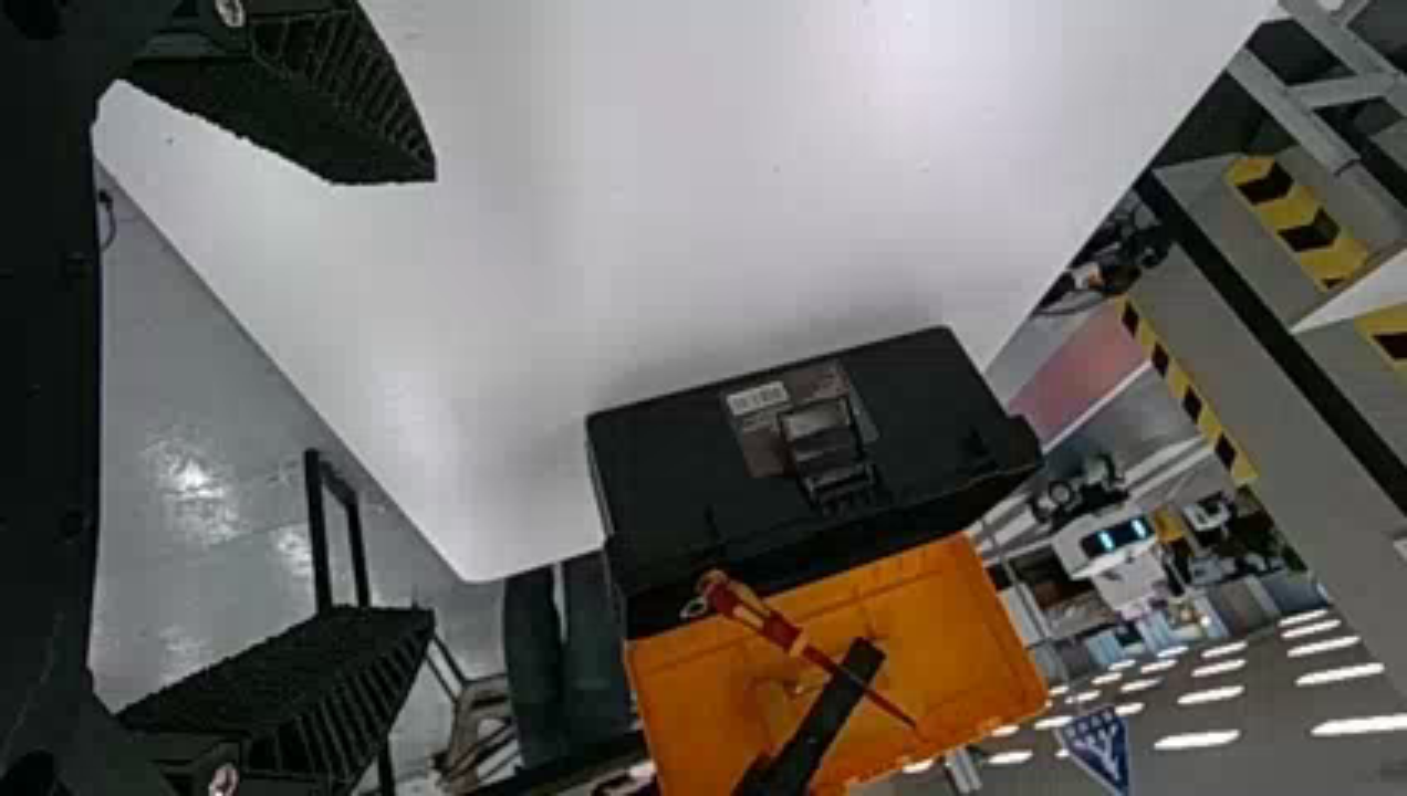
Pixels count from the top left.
How long is the black toolbox, as best you can tell, in cm?
=> 34
